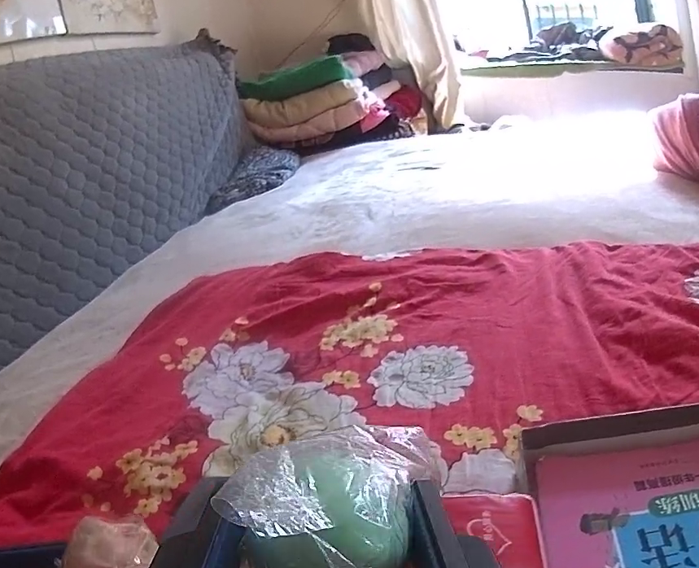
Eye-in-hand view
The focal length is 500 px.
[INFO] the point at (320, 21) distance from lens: 2.61 m
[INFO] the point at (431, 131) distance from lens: 2.57 m
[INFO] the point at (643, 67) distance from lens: 2.42 m
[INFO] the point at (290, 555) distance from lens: 0.08 m
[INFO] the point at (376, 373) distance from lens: 0.51 m
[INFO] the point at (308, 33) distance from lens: 2.64 m
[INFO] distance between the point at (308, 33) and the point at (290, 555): 2.97 m
